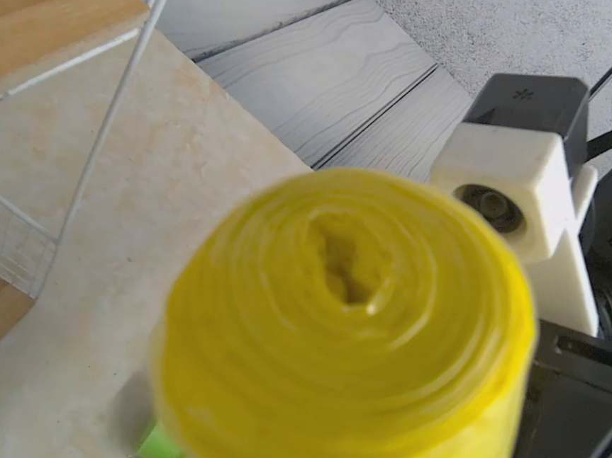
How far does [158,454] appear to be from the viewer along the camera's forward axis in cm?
34.7

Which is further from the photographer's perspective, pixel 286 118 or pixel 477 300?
pixel 286 118

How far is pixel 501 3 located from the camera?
0.518 m

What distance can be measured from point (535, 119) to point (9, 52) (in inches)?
6.44

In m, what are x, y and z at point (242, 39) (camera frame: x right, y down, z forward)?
(-0.082, -0.241, 0.643)

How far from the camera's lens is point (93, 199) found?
0.450m

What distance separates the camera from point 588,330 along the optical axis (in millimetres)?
153

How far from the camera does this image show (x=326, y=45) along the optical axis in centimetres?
61.3

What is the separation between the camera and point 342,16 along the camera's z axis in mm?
586

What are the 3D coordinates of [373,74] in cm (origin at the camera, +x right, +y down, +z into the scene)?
(9.3, -19.2, 61.5)

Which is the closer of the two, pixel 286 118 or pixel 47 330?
pixel 47 330

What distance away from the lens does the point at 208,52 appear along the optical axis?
0.667 metres

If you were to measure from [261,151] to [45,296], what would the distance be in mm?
310

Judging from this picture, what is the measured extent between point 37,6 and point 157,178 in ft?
1.078

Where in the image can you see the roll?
(351, 336)

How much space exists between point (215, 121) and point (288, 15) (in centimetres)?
16.1

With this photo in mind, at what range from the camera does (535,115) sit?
11.1 cm

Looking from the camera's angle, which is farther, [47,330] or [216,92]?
[216,92]
